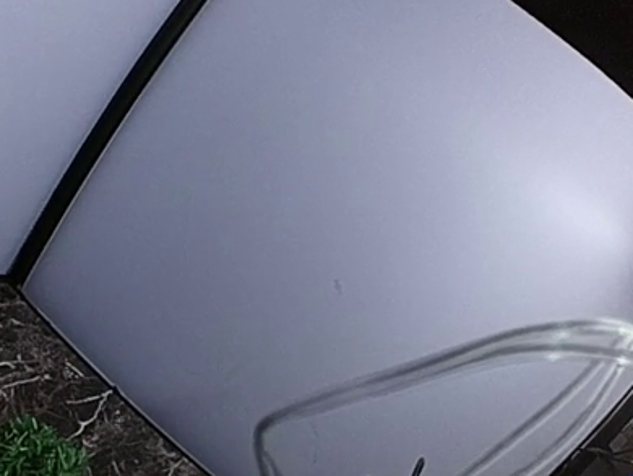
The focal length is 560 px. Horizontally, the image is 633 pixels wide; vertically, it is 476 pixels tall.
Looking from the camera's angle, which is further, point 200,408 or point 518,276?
point 200,408

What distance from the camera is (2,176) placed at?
0.80 m

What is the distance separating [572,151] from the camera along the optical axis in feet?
2.69

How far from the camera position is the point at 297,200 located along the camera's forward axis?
2.991ft

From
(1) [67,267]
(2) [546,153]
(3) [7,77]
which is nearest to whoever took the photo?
(3) [7,77]

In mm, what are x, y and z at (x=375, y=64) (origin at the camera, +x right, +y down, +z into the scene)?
(98, -281, 873)

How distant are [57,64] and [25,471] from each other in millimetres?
622

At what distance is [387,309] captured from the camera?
2.933 ft

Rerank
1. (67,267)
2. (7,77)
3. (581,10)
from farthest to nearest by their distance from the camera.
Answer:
(581,10) → (67,267) → (7,77)

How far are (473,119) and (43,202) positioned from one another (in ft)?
2.56

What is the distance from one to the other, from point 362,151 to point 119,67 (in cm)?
44.3

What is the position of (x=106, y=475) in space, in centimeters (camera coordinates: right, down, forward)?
(-30.6, 35.1, 73.0)

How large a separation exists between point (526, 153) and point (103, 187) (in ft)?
2.44

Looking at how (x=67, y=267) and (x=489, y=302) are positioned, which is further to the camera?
(x=67, y=267)

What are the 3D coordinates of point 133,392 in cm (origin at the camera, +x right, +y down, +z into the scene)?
(-34.4, 29.4, 99.2)

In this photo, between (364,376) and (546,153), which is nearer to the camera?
(546,153)

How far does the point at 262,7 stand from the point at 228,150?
10.12 inches

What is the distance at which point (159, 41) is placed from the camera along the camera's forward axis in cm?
92.1

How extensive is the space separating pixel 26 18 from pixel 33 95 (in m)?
0.14

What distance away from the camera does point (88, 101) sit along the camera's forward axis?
88.0cm

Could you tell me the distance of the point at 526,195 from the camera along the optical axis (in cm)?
84.0

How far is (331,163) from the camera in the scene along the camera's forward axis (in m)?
0.90

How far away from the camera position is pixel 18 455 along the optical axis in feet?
1.09
